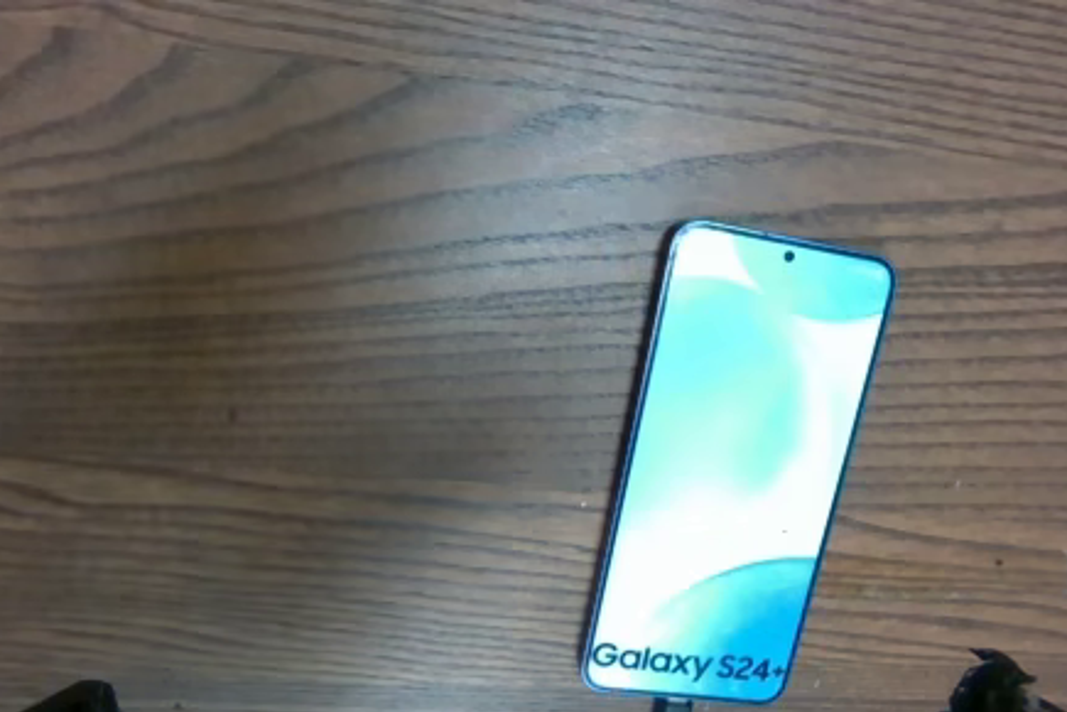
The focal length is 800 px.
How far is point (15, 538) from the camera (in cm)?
24.3
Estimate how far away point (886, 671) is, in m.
0.297
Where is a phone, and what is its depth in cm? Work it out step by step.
Location: (771, 305)
Endpoints: (687, 699), (787, 238)
Size in pixels = sqrt((787 - 687)^2 + (699 - 238)^2) = 472 px
Actual size ≈ 15.7 cm
Depth = focal length * actual size / size in pixels = 800 * 15.7 / 472 = 26.6 cm
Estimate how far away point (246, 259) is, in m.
0.232
